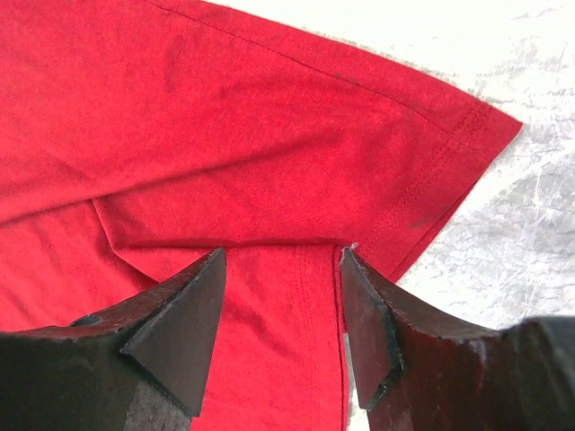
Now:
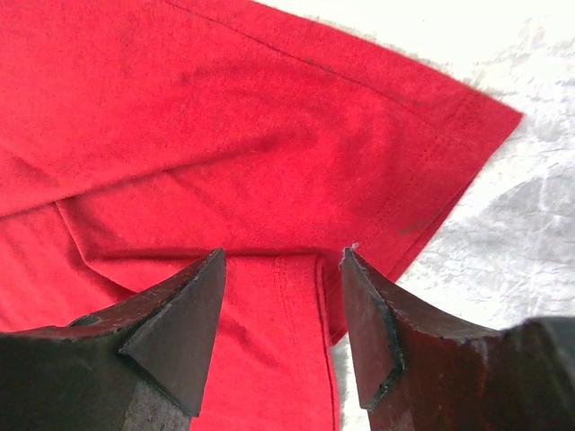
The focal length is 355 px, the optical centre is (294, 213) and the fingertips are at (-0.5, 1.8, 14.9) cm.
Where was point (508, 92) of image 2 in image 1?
[506, 100]
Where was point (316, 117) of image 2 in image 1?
[341, 123]
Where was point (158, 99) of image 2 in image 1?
[199, 110]
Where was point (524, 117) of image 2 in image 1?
[523, 124]
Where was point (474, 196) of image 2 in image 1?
[477, 191]
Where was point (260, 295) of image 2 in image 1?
[280, 282]
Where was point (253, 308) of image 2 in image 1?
[273, 295]
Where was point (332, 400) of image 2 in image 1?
[342, 388]
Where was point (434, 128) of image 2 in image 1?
[446, 133]
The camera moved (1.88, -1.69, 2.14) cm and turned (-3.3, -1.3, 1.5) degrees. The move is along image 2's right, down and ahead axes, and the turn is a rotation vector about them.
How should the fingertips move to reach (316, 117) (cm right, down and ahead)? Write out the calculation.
Match in image 1: (341, 123)
Lens distortion: small
Corrected for the turn = (341, 123) rotated by (3.3, 1.3, -1.5) degrees = (347, 99)
Shift in x = 347 − 316 = 31 px
Pixels from centre = 347 − 294 = 53 px
Depth = (focal length × move right − pixels from centre × move ahead) / shift = (355 × 1.88 − 53 × 2.14) / 31 = (667.4 − 113.42) / 31 = 553.98 / 31 = 17.9 cm
Right of the camera = (x − centre x) × depth / focal length = (316 − 294) × 17.9 / 355 = 1.1 cm
Down from the camera = (y − centre y) × depth / focal length = (117 − 213) × 17.9 / 355 = -4.8 cm
From the fingertips = (right, down, depth) − fingertips = (1.1, -4.8, 17.9) − (-0.5, 1.8, 14.9) = (1.6, -6.6, 3.0) cm
Between the fingers? no
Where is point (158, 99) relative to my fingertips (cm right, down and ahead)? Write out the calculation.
Match in image 1: (199, 110)
Lens distortion: small
Corrected for the turn = (199, 110) rotated by (3.3, 1.3, -1.5) degrees = (203, 91)
Shift in x = 203 − 158 = 45 px
Pixels from centre = 203 − 294 = -91 px
Depth = (focal length × move right − pixels from centre × move ahead) / shift = (355 × 1.88 − (-91) × 2.14) / 45 = (667.4 − (-194.74)) / 45 = 862.14 / 45 = 19.2 cm
Right of the camera = (x − centre x) × depth / focal length = (158 − 294) × 19.2 / 355 = -7.4 cm
Down from the camera = (y − centre y) × depth / focal length = (99 − 213) × 19.2 / 355 = -6.2 cm
From the fingertips = (right, down, depth) − fingertips = (-7.4, -6.2, 19.2) − (-0.5, 1.8, 14.9) = (-6.9, -8.0, 4.3) cm
Between the fingers? no
